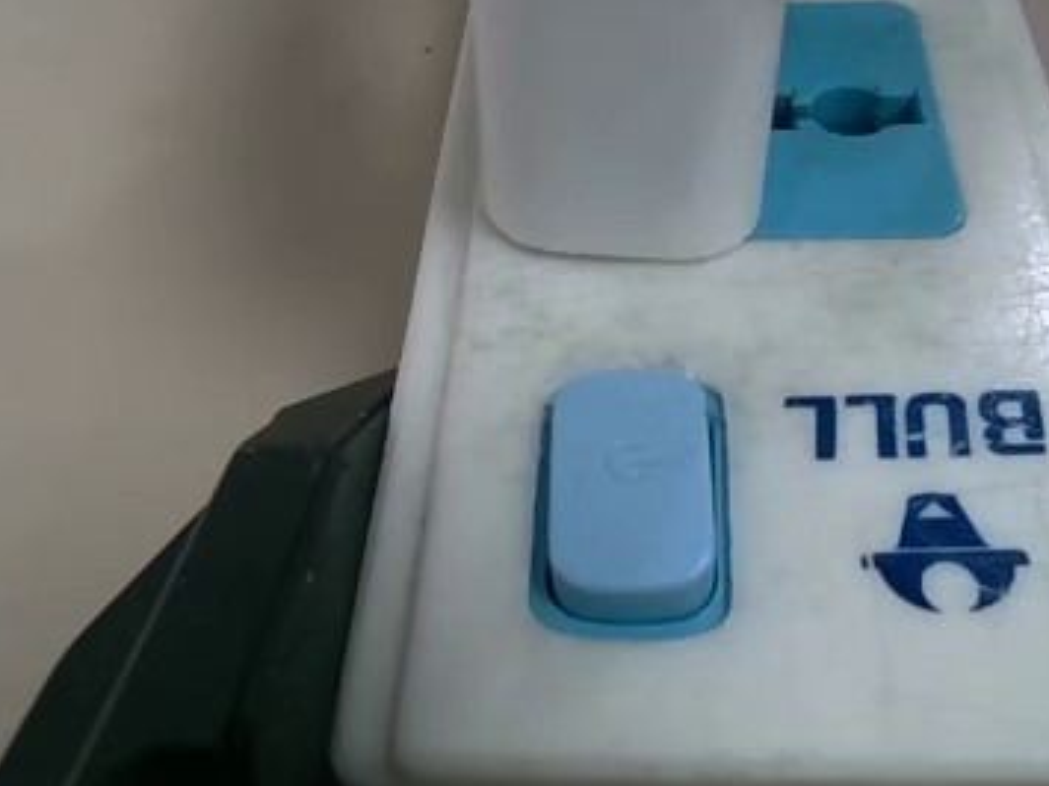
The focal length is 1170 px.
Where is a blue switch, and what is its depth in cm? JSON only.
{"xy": [627, 556], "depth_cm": 7.7}
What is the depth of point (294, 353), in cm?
13.0
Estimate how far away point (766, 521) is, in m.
0.082
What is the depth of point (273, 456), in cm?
8.1
